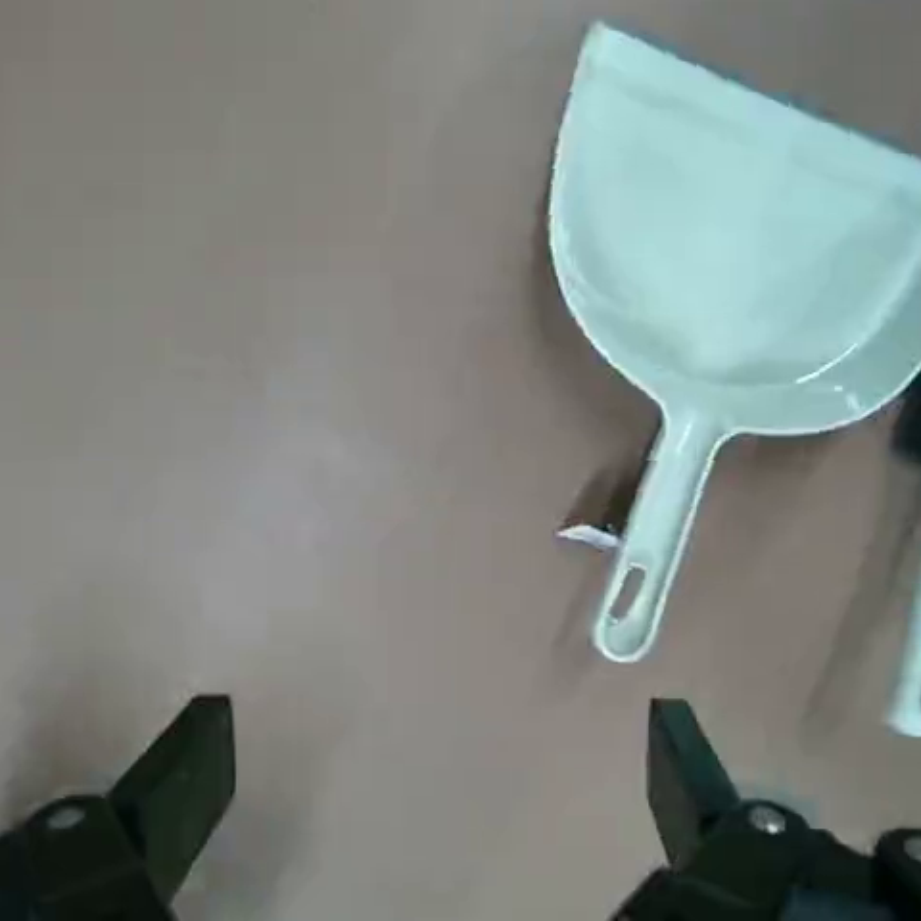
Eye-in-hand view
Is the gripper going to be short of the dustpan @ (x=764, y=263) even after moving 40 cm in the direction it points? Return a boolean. false
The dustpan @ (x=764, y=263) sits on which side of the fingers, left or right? right
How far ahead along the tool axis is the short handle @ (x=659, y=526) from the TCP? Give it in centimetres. 23.3 cm
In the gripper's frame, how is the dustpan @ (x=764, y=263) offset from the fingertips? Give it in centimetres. right: 15.8 cm, then up: 13.2 cm, then forward: 27.4 cm
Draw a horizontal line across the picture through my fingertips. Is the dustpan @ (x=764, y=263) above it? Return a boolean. true
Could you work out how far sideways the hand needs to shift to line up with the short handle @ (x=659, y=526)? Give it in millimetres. right: 94 mm
